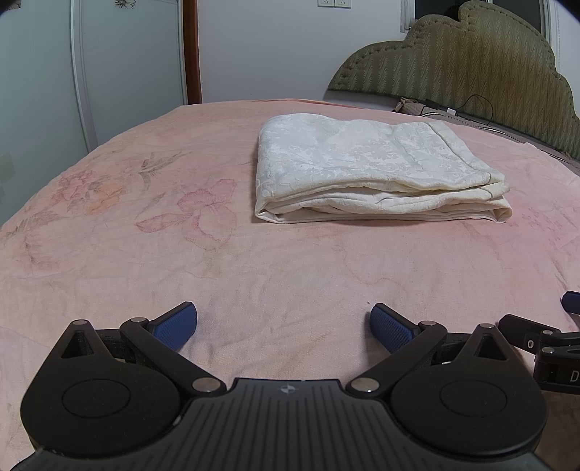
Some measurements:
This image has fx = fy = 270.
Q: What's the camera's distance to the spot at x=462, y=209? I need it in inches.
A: 8.9 inches
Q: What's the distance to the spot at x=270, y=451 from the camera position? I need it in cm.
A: 4.1 centimetres
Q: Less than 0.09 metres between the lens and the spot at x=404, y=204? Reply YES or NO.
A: NO
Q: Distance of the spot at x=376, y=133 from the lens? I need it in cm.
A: 34.0 centimetres
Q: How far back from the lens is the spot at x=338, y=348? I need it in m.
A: 0.131 metres
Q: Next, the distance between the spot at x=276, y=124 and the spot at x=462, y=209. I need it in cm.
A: 23.7 centimetres
